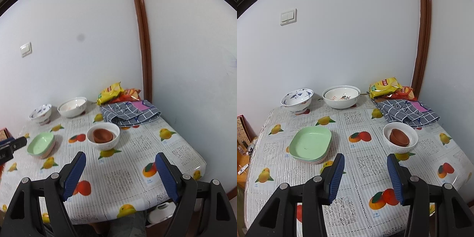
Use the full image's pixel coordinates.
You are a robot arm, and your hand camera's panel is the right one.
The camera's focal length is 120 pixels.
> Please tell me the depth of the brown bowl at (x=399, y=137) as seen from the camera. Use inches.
~14.3 inches
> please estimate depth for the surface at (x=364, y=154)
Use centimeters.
~37.2 centimeters
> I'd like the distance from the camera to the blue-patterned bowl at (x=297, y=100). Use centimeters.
~61.0 centimeters
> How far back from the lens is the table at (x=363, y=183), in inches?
~11.4 inches
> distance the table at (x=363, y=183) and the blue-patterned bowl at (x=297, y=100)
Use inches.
~21.8 inches
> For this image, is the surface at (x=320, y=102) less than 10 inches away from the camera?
no
